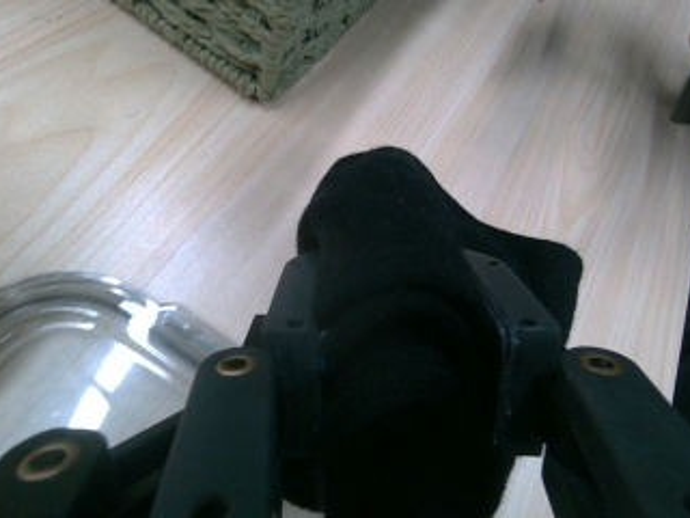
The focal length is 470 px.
Farther one, the sock near (397, 281) or point (76, 329)?
A: point (76, 329)
B: the sock near (397, 281)
A: point (76, 329)
Say the depth of point (214, 249).
A: 10.0 cm
B: 14.9 cm
B: 14.9 cm
Could you estimate how far point (158, 219) is from the camera?
A: 14.7 cm
B: 7.6 cm
C: 28.1 cm
D: 54.0 cm
A: 14.7 cm
Need depth of point (438, 305) from the camera.
A: 3.2 cm
B: 1.5 cm
C: 6.7 cm
C: 6.7 cm
What depth does the camera see point (270, 152) at?
A: 17.0 cm
B: 9.4 cm
C: 30.7 cm
A: 17.0 cm
